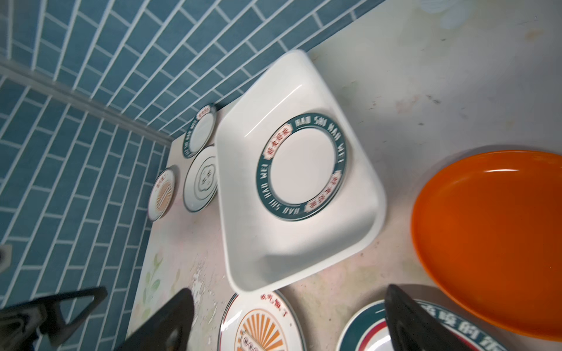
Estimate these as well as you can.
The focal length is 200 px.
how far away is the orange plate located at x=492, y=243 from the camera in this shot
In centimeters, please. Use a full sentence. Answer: The distance from the camera to the orange plate located at x=492, y=243 is 19.2 cm.
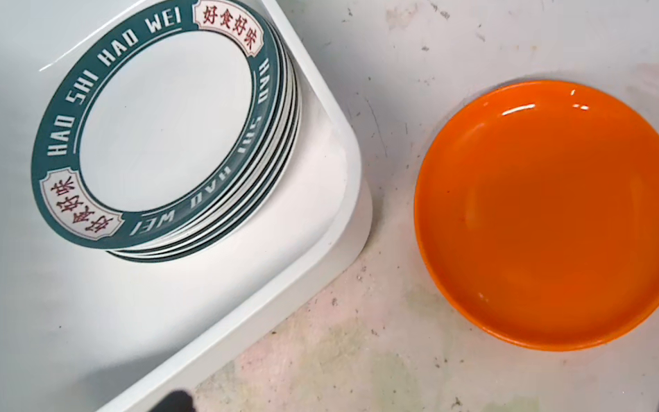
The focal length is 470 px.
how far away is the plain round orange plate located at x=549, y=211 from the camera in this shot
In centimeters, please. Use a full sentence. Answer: The distance from the camera to the plain round orange plate located at x=549, y=211 is 26.3 cm.
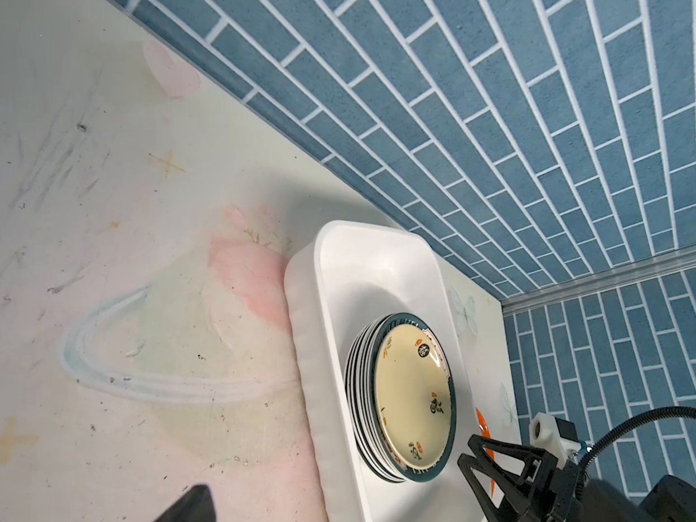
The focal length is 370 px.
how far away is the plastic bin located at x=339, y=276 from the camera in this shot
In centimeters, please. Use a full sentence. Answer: The distance from the camera to the plastic bin located at x=339, y=276 is 47.0 cm.
